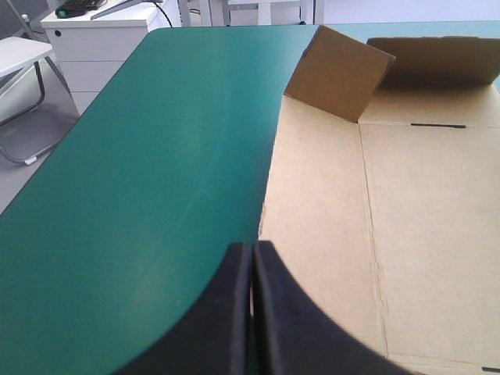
Q: Left of the end effector or right of it, where's the box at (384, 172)?
a. left
b. right
A: b
Q: how far do the fingers have to go forward to get to the box
a. 882mm
b. 279mm
c. 157mm
d. 496mm
A: b
